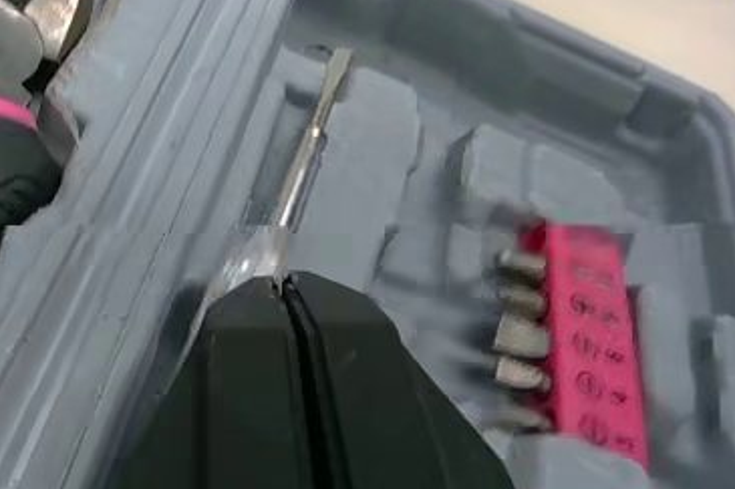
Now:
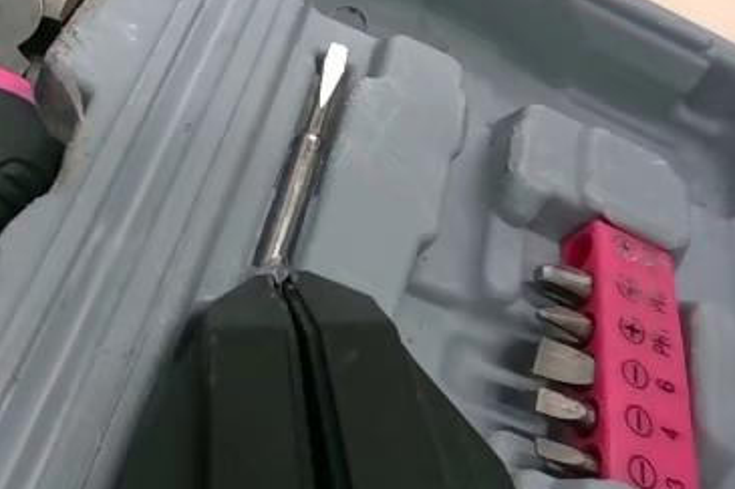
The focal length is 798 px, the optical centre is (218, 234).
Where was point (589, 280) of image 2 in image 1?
[543, 265]
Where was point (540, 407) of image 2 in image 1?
[500, 376]
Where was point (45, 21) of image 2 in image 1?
[44, 61]
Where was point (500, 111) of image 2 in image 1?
[455, 133]
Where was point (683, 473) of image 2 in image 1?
[632, 431]
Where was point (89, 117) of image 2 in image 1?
[84, 141]
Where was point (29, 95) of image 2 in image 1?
[31, 123]
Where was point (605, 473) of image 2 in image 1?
[558, 430]
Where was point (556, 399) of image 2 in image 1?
[514, 369]
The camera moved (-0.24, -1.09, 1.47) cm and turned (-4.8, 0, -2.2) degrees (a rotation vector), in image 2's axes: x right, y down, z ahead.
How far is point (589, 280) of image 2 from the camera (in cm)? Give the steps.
In image 1: (543, 265)
Lens distortion: small
With the camera's turn undone = (543, 265) rotated by (4.8, 0, 2.2) degrees = (543, 211)
Shift in y = 211 - 280 = -69 px
Pixels from centre = 211 - 234 = -23 px
Depth = (focal length * move down - pixels from centre * move ahead) / shift = (798 * (-1.09) - (-23) * 1.47) / (-69) = (-869.82 - (-33.81)) / (-69) = -836.01 / (-69) = 12.1 cm
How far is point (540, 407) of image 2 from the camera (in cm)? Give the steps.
In image 1: (500, 376)
Lens distortion: small
With the camera's turn undone = (500, 376) rotated by (4.8, 0, 2.2) degrees = (492, 318)
Shift in y = 318 - 407 = -89 px
Pixels from centre = 318 - 234 = 84 px
Depth = (focal length * move down - pixels from centre * move ahead) / shift = (798 * (-1.09) - 84 * 1.47) / (-89) = (-869.82 - 123.48) / (-89) = -993.3 / (-89) = 11.2 cm
